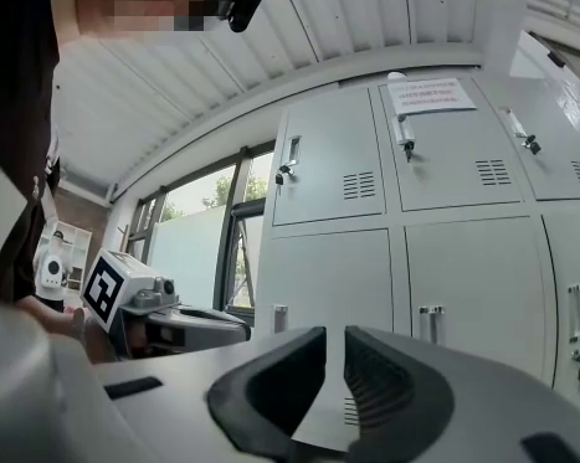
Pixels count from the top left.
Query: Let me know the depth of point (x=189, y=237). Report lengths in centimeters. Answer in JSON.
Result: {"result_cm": 209.3}
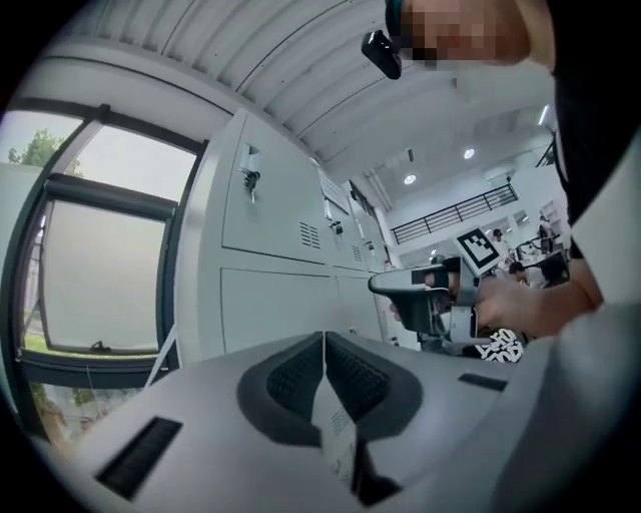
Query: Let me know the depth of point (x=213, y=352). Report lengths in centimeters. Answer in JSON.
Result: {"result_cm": 13.8}
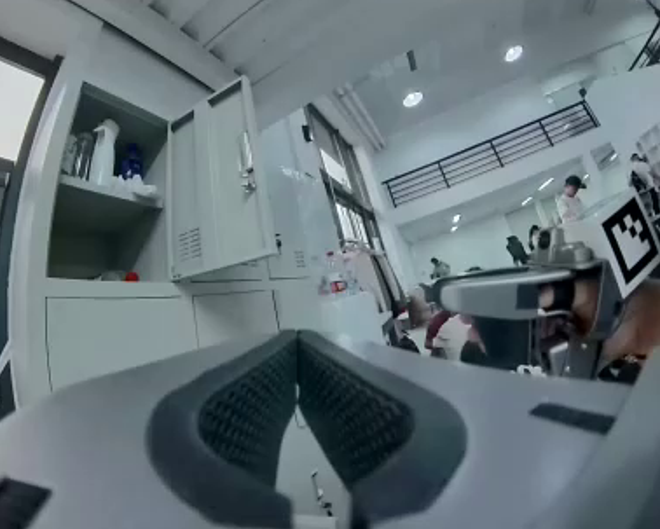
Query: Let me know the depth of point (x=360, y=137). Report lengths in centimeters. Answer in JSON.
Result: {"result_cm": 534.9}
